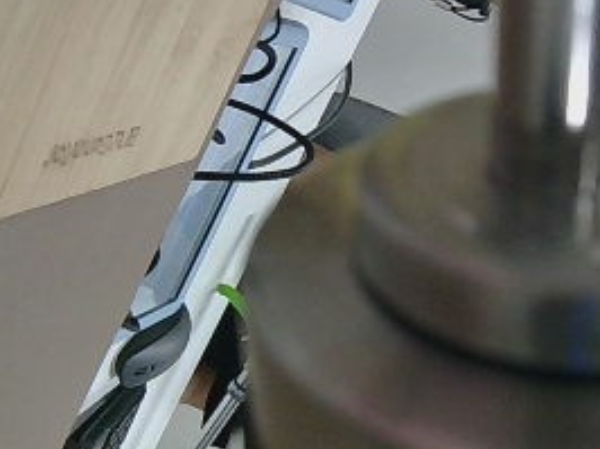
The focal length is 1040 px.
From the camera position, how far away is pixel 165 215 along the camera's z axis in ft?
1.96

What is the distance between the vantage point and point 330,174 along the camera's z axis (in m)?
0.23

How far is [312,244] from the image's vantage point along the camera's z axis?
0.21 meters

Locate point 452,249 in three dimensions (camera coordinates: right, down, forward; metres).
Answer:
(0.027, 0.004, 0.181)

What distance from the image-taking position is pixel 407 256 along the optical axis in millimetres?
186

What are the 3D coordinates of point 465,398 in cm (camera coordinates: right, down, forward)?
(2.8, 2.9, 17.4)

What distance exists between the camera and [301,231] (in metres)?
0.22

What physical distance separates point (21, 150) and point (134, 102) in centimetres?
7.3

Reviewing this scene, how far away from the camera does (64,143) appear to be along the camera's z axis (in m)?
0.39

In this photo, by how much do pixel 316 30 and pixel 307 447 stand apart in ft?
2.95

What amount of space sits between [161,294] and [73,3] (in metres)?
0.62

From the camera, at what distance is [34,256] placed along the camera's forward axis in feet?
1.53

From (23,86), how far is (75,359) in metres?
0.28

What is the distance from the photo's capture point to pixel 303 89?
113.1 centimetres

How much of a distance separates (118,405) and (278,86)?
37.2 centimetres

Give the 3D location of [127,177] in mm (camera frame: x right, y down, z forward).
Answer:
(-75, -21, 467)

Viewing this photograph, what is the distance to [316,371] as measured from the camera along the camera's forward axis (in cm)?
18.6

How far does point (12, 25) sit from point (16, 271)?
0.16 meters
